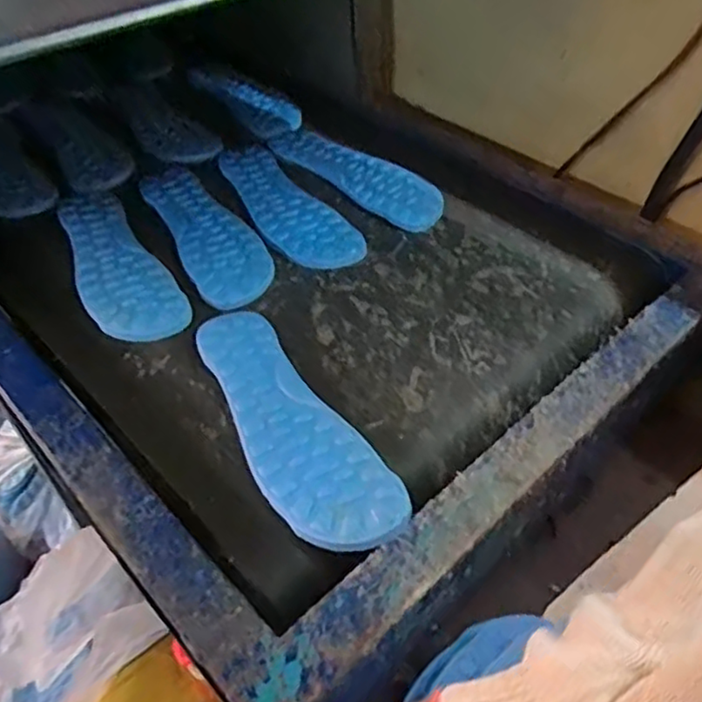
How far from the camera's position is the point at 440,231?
2.318 ft

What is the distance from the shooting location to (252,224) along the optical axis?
28.31 inches

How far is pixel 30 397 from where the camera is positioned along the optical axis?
21.55 inches

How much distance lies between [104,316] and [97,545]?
396 mm

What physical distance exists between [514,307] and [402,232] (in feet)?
0.53

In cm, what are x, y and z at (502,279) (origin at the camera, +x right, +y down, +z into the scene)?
(14.9, -7.1, 64.1)

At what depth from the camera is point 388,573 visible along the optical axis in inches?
16.84

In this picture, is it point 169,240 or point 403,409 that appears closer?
point 403,409

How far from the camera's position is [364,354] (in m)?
0.57

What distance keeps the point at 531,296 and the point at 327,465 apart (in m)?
0.27

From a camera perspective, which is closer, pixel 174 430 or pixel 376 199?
pixel 174 430

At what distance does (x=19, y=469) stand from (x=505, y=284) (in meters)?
0.87

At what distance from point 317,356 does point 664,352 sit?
0.982ft

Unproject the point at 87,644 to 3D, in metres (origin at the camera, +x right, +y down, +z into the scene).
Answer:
(-0.294, 0.329, 0.744)

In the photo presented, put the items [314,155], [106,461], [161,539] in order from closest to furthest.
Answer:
[161,539]
[106,461]
[314,155]

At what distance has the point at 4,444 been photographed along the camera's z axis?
3.667ft

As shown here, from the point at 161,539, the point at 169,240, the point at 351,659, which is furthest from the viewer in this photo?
the point at 169,240

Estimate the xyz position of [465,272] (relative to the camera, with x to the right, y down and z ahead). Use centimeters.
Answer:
(11.5, -7.9, 65.4)

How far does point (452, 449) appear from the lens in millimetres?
519

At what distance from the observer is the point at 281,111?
90.2 cm

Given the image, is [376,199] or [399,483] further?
[376,199]

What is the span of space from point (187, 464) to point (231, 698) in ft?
0.60

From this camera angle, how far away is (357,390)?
544 mm
